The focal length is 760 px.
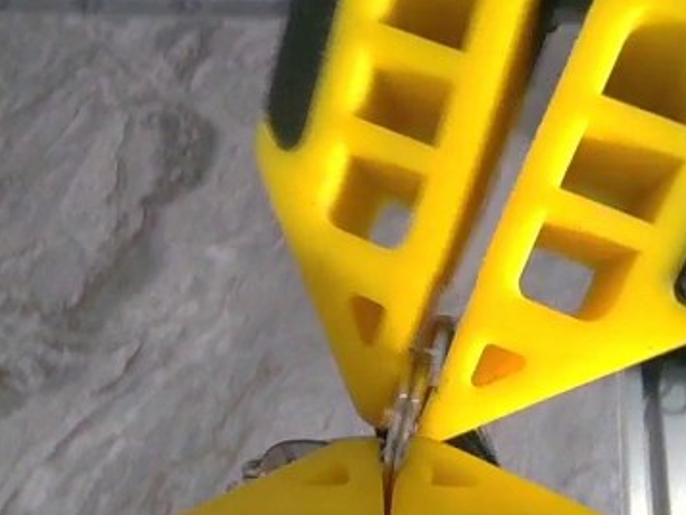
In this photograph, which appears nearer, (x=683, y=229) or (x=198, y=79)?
(x=683, y=229)

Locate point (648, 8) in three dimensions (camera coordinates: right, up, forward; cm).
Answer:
(3.1, 2.5, 7.3)

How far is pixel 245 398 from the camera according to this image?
0.417m

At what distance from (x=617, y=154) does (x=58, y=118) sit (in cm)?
60.2

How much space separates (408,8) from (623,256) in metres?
0.038

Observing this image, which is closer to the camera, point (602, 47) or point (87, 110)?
point (602, 47)

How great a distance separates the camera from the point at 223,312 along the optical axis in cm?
45.9

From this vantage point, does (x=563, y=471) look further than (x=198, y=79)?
No

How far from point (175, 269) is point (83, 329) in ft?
0.214

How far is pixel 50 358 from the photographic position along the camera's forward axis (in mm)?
450

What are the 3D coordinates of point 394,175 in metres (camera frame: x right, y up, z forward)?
(0.006, 0.010, 0.088)

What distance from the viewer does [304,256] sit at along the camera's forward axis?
9.1 centimetres

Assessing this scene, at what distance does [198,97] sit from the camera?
611mm

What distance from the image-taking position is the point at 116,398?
16.78 inches

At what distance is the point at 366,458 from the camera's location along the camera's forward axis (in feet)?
0.280

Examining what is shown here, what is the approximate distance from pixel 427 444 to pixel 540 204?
0.031 metres

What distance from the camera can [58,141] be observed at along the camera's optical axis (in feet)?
1.945
